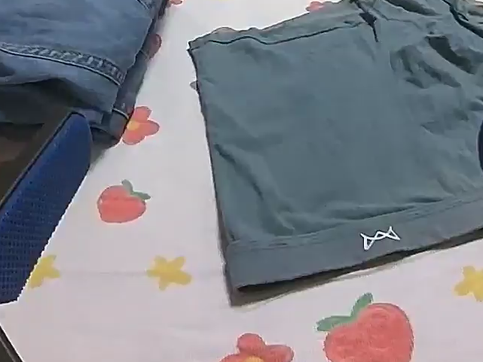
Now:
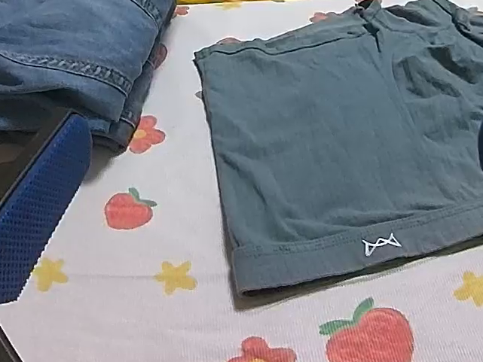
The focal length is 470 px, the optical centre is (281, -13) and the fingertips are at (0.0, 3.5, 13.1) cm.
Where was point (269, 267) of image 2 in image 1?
[265, 262]
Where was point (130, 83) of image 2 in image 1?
[123, 74]
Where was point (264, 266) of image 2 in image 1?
[260, 261]
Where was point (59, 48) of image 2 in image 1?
[51, 38]
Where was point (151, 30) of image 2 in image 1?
[145, 19]
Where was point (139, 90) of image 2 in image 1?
[133, 81]
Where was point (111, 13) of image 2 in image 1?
[104, 2]
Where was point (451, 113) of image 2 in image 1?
[450, 104]
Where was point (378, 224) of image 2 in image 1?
[376, 218]
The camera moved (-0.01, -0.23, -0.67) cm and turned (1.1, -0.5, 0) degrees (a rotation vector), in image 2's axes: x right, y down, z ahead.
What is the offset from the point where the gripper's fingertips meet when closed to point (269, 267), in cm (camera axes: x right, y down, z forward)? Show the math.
In image 1: (265, 262)
Lens distortion: too large to triangulate
Depth ≈ 22.4 cm
Right of the camera ≈ -0.7 cm
Down from the camera ≈ 15.3 cm
Offset = (right, down, depth) - fingertips = (-0.7, 15.3, 22.4) - (0.0, 3.5, 13.1) = (-0.7, 11.8, 9.3) cm
If I closed now, would that point be between the fingertips? no
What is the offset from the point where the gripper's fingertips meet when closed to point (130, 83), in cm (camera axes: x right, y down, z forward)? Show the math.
In image 1: (123, 74)
Lens distortion: small
Corrected for the turn = (123, 74) rotated by (-1.1, 0.5, 0) degrees = (127, 83)
Disparity in x = 127 - 130 = -3 px, too small to triangulate
Depth ≈ 31.9 cm
Right of the camera ≈ -10.8 cm
Down from the camera ≈ 6.9 cm
Offset = (right, down, depth) - fingertips = (-10.8, 6.9, 31.9) - (0.0, 3.5, 13.1) = (-10.8, 3.4, 18.8) cm
If I closed now, would that point be between the fingertips? no
